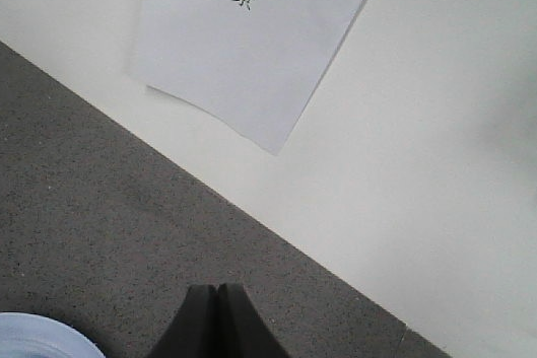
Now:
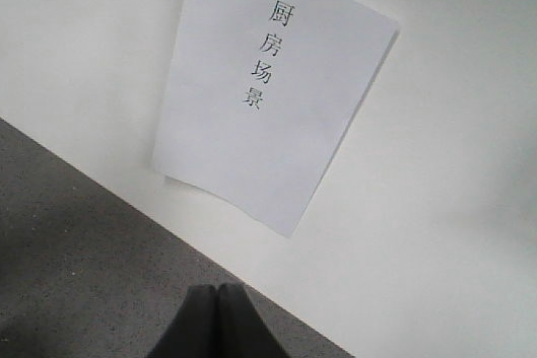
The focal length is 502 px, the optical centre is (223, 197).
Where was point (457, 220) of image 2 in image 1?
[454, 138]
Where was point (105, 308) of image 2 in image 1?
[83, 223]
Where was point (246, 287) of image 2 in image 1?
[229, 205]
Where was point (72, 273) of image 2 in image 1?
[48, 186]
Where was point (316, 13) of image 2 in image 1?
out of view
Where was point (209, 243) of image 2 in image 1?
[193, 160]
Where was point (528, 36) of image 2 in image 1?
out of view
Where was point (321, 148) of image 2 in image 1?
[315, 57]
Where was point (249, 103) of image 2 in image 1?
[239, 3]
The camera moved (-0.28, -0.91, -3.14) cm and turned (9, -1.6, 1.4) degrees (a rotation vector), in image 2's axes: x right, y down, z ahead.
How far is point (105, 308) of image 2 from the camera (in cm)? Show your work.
Same point in image 1: (83, 223)
Lens distortion: small
Without the rotation = (83, 223) rotated by (-9, 1.6, -1.4) degrees = (97, 306)
Shift in x = 97 - 105 = -8 px, too small to triangulate
Depth ≈ 63.4 cm
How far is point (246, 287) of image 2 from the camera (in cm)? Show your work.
Same point in image 1: (229, 205)
Lens distortion: small
Without the rotation = (229, 205) rotated by (-9, 1.6, -1.4) degrees = (244, 284)
Shift in y = 284 - 287 = -3 px, too small to triangulate
Depth ≈ 71.4 cm
